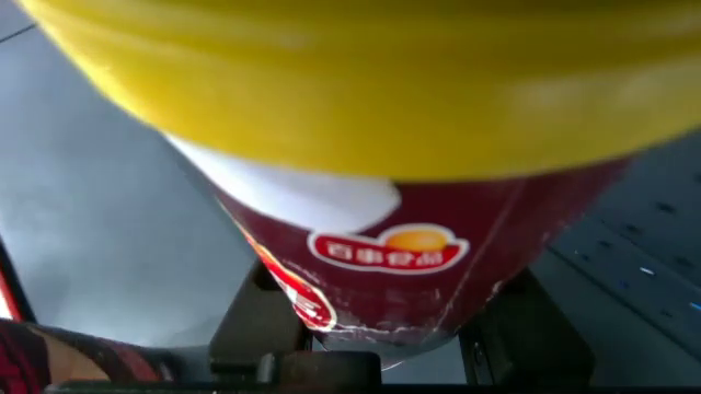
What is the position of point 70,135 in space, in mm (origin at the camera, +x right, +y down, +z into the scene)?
(-251, -57, 326)

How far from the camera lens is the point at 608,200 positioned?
18.9 centimetres

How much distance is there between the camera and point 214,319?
23.4 centimetres

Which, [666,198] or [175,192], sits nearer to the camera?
[666,198]

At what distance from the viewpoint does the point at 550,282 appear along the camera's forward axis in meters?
0.237

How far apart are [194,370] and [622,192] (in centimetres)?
25.9

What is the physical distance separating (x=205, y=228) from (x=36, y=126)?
0.213 meters

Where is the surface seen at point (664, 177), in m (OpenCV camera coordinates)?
(0.141, -0.009, 0.160)

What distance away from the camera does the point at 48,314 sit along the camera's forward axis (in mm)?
241

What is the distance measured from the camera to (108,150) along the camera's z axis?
1.029 feet

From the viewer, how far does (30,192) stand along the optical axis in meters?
0.296

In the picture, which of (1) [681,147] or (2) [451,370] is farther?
(2) [451,370]

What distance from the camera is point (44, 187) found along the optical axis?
29.7 centimetres

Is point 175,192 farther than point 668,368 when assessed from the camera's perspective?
Yes

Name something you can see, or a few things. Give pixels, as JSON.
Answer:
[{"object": "held can", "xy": [405, 229]}]

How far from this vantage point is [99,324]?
23.6 cm

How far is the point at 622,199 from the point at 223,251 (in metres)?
0.244

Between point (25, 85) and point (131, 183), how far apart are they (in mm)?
194
